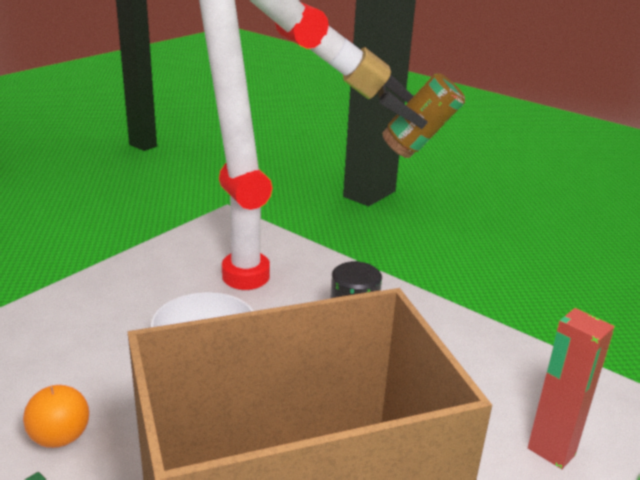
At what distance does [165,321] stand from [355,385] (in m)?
0.34

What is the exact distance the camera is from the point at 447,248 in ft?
10.54

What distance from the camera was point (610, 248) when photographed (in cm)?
328.0

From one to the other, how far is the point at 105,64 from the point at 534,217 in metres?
3.53

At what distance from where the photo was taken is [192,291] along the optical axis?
3.865ft

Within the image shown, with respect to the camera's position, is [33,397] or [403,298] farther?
[33,397]

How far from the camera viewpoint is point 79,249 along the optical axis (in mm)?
3063

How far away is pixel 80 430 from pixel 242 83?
51.4 cm

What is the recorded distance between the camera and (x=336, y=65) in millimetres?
1170

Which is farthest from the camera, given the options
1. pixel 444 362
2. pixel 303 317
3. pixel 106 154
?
pixel 106 154

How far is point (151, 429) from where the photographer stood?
1.976ft

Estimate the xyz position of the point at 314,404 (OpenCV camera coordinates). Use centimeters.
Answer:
(-0.6, 19.3, 84.4)

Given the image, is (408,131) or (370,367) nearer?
(370,367)

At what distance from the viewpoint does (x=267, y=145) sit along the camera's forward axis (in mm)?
4181

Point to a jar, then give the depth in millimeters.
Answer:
(428, 107), 1207 millimeters

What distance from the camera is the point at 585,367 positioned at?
0.80 meters

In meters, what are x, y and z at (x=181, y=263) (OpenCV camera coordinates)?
(-0.242, 0.041, 1.253)

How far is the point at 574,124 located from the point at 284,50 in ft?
8.24
